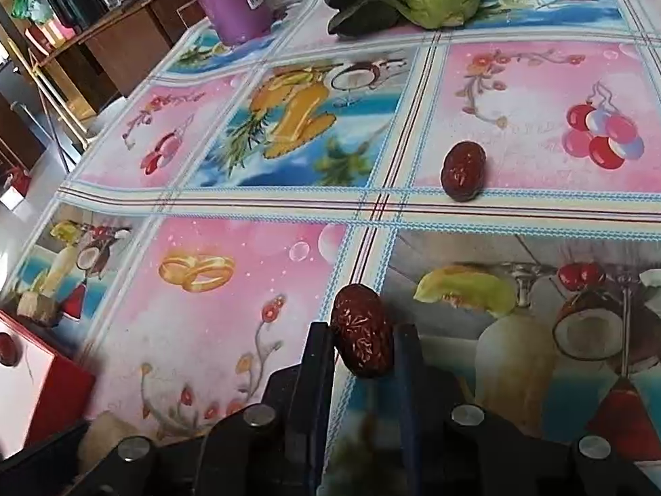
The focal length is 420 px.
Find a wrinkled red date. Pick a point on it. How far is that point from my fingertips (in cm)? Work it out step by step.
Where the fingertips would meet: at (365, 342), depth ~ 12.9 cm
Wrinkled red date: at (358, 320), depth ~ 12.3 cm
Forward = object depth - fingertip depth = 12.3 - 12.9 = -0.6 cm
Right of the fingertips ~ -0.2 cm
Down from the fingertips ~ -0.9 cm
Distance = sqrt(forward**2 + right**2 + down**2) = sqrt((-0.6)**2 + (-0.2)**2 + (-0.9)**2) = 1.1 cm
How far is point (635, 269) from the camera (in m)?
0.128
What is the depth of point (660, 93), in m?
0.172
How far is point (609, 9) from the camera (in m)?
0.234
